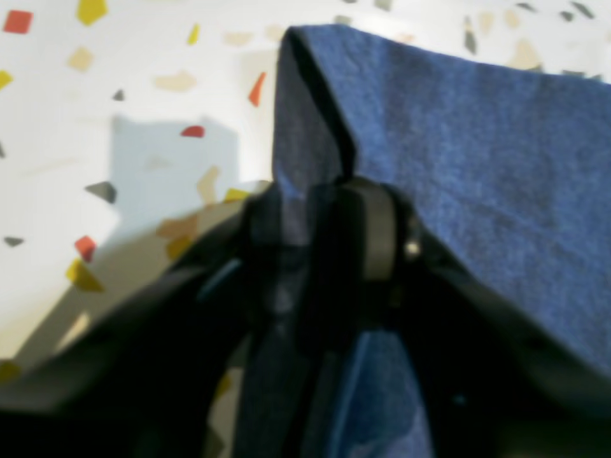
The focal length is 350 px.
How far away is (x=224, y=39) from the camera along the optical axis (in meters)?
0.14

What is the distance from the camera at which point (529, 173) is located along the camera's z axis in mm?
128

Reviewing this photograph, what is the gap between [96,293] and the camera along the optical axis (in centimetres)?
11.6

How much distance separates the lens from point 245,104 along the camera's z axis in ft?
0.44

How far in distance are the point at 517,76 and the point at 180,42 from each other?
14.0 centimetres

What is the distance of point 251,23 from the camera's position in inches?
5.57

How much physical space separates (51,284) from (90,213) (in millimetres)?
25

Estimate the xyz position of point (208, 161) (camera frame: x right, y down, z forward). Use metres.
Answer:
(-0.035, -0.024, 0.128)

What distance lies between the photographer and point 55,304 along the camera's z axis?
11.4cm

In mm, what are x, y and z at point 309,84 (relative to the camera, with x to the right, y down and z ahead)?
(2, -53, 127)

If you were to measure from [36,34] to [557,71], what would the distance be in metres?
0.21

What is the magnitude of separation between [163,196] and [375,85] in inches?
3.44

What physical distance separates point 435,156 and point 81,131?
12.6 cm

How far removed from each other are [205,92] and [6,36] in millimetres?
72

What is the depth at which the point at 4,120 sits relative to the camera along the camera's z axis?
123 millimetres

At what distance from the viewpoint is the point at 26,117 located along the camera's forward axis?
12.4cm

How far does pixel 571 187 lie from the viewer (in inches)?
5.19

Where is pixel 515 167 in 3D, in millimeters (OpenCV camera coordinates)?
(81, -24, 129)
